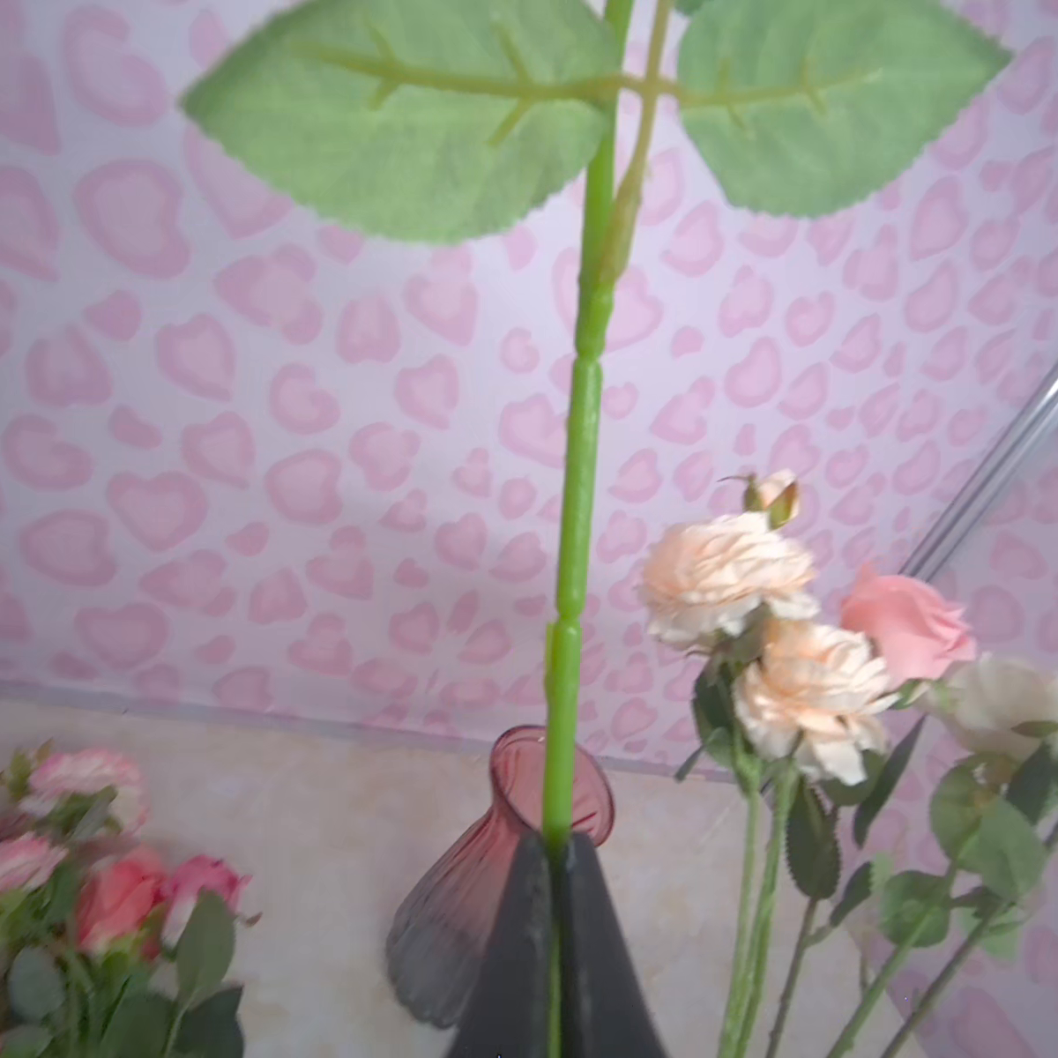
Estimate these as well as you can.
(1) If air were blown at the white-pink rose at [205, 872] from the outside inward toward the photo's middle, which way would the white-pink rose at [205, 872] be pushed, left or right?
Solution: Right.
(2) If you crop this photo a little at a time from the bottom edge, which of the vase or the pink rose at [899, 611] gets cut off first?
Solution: The vase.
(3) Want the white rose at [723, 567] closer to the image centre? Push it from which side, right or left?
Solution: Right.
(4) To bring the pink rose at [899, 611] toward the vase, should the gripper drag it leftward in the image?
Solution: Yes.
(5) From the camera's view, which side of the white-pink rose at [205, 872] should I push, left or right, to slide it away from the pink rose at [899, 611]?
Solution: Right.
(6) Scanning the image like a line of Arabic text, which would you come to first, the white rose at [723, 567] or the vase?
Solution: The white rose.
